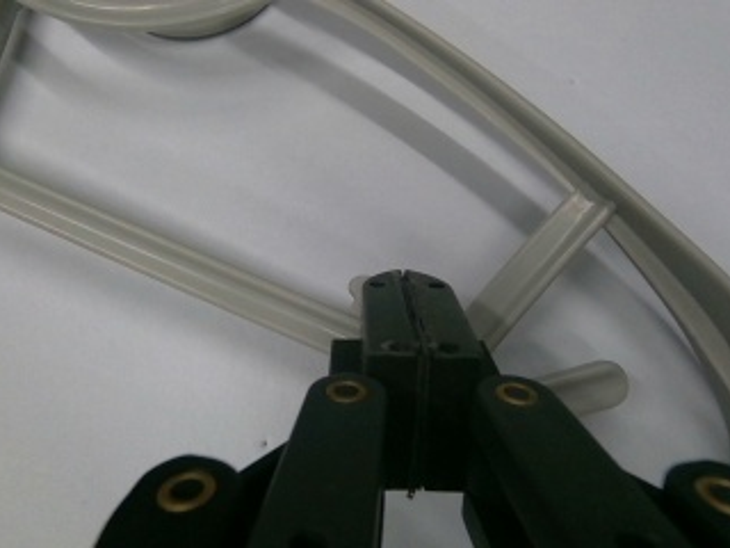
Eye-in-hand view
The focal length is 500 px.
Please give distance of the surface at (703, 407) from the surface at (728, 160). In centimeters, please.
That's roughly 7.2cm.
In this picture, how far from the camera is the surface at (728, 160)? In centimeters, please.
The depth is 13.9cm.
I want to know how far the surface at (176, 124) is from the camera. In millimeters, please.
Looks like 152mm.
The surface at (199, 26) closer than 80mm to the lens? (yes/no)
no
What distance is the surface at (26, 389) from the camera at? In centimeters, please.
The depth is 12.7cm.
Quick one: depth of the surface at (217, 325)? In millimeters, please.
Maybe 131mm.
